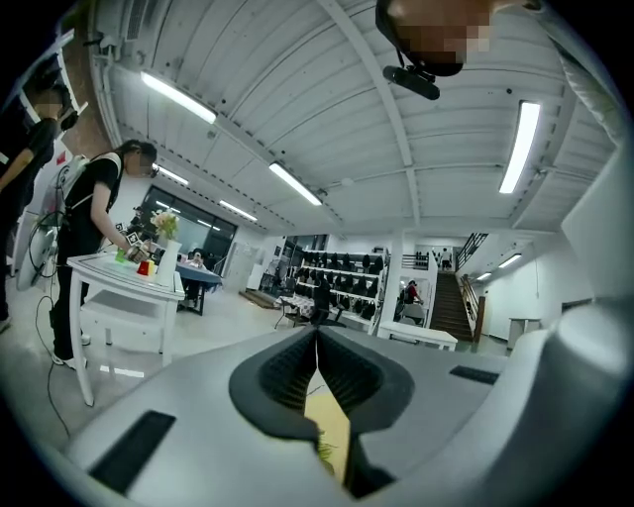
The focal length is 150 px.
**What's the distance from my viewpoint to the spot at pixel (317, 310)?**
approx. 259 centimetres

**The spot at pixel (425, 161) is it farther from camera than the spot at pixel (388, 220)? Yes or no?**
no

**The spot at pixel (214, 153) is how far from the camera?**
approx. 233 centimetres

**Along the viewing direction, how far away is the spot at pixel (265, 179)?**
approx. 299 centimetres

